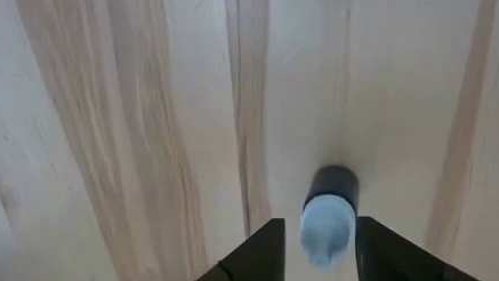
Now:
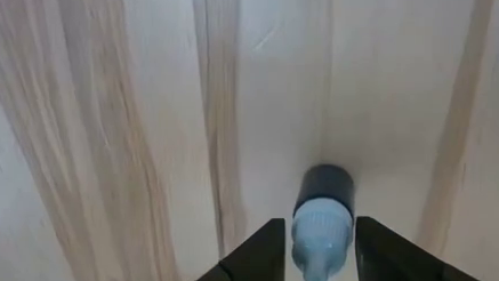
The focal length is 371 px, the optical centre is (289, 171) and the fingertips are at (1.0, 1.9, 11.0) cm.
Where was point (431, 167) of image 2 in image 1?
[438, 167]
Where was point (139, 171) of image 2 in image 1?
[176, 171]
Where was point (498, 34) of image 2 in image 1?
out of view
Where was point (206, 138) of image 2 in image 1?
[236, 141]
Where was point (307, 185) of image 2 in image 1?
[316, 183]
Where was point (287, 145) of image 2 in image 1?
[307, 145]
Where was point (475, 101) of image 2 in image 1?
[479, 107]
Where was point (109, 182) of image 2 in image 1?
[148, 181]
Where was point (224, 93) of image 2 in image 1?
[253, 100]
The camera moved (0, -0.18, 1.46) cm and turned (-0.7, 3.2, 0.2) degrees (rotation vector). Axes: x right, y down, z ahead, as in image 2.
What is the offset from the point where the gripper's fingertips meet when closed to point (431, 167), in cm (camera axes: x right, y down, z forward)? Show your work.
In image 1: (438, 167)
Lens distortion: small, but the point shifts too little to triangulate reliably
Depth by eye ≈ 12.5 cm
Right of the camera = (x − centre x) × depth ÷ focal length = (431 − 289) × 12.5 ÷ 371 = 4.8 cm
Down from the camera = (y − centre y) × depth ÷ focal length = (167 − 171) × 12.5 ÷ 371 = -0.1 cm
Offset = (right, down, depth) − fingertips = (4.8, -0.1, 12.5) − (1.0, 1.9, 11.0) = (3.8, -2.0, 1.5) cm
Is that point where the fingertips would close? no
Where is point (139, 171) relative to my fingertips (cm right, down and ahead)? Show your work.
In image 1: (176, 171)
Lens distortion: small
Without the rotation = (176, 171) rotated by (0.7, -3.2, -0.2) degrees = (153, 167)
Disparity in x = 153 − 139 = 14 px
Pixels from centre = 153 − 289 = -136 px
Depth = (focal length × move right − pixels from centre × move ahead) ÷ disparity = (371 × 0 − (-136) × 1.46) ÷ 14 = (0 − (-198.56)) ÷ 14 = 198.56 ÷ 14 = 14.2 cm
Right of the camera = (x − centre x) × depth ÷ focal length = (139 − 289) × 14.2 ÷ 371 = -5.7 cm
Down from the camera = (y − centre y) × depth ÷ focal length = (171 − 171) × 14.2 ÷ 371 = 0.0 cm
Offset = (right, down, depth) − fingertips = (-5.7, 0.0, 14.2) − (1.0, 1.9, 11.0) = (-6.7, -1.9, 3.2) cm
Is that point where the fingertips would close? no
